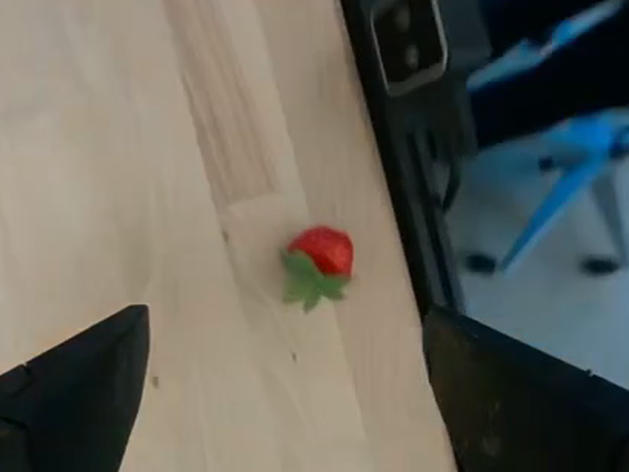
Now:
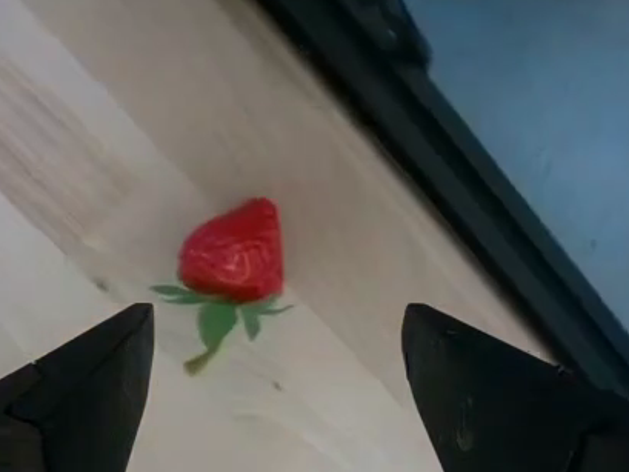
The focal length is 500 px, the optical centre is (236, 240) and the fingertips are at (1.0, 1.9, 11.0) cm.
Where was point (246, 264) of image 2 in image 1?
[342, 255]
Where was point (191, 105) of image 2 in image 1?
[326, 162]
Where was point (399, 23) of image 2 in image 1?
[444, 188]
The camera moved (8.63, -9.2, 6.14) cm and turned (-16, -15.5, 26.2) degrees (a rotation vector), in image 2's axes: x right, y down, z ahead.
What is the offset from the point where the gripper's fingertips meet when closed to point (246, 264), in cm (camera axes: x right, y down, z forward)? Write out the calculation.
In image 1: (342, 255)
Lens distortion: small
With the camera's turn undone = (342, 255) rotated by (16, 15.5, -26.2) degrees = (461, 20)
Disparity in y = 20 − 264 = -244 px
Pixels from centre = 20 − 240 = -220 px
Depth = (focal length × move down − pixels from centre × move ahead) / disparity = (500 × (-9.2) − (-220) × 6.14) / (-244) = (-4600 − (-1350.8)) / (-244) = -3249.2 / (-244) = 13.3 cm
Right of the camera = (x − centre x) × depth / focal length = (246 − 236) × 13.3 / 500 = 0.3 cm
Down from the camera = (y − centre y) × depth / focal length = (264 − 240) × 13.3 / 500 = 0.6 cm
Offset = (right, down, depth) − fingertips = (0.3, 0.6, 13.3) − (1.0, 1.9, 11.0) = (-0.7, -1.3, 2.3) cm
Is that point where the fingertips would close? no
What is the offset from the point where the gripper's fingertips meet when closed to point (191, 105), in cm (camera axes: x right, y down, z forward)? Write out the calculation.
In image 1: (326, 162)
Lens distortion: small
With the camera's turn undone = (326, 162) rotated by (16, 15.5, -26.2) degrees = (400, -75)
Disparity in x = 400 − 191 = 209 px
Pixels from centre = 400 − 236 = 164 px
Depth = (focal length × move right − pixels from centre × move ahead) / disparity = (500 × 8.63 − 164 × 6.14) / 209 = (4315 − 1006.96) / 209 = 3308.04 / 209 = 15.8 cm
Right of the camera = (x − centre x) × depth / focal length = (191 − 236) × 15.8 / 500 = -1.4 cm
Down from the camera = (y − centre y) × depth / focal length = (105 − 240) × 15.8 / 500 = -4.3 cm
Offset = (right, down, depth) − fingertips = (-1.4, -4.3, 15.8) − (1.0, 1.9, 11.0) = (-2.4, -6.2, 4.8) cm
Is that point where the fingertips would close? no
